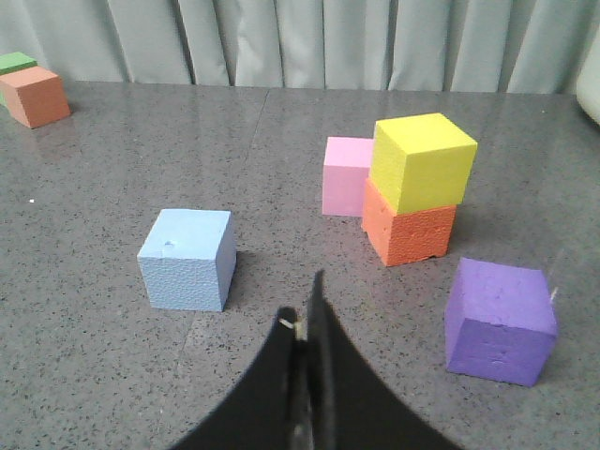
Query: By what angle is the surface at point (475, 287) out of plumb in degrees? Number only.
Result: 89
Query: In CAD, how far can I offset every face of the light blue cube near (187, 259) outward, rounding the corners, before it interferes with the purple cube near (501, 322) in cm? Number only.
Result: 17.2
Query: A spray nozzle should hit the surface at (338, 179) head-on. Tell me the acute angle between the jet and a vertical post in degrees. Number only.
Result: 87
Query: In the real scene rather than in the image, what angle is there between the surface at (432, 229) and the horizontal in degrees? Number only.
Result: 89
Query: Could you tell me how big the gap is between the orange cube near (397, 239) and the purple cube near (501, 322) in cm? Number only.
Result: 6.2
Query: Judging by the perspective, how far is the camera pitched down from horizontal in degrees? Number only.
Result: 39
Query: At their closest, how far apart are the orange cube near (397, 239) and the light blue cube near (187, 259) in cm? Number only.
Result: 12.7
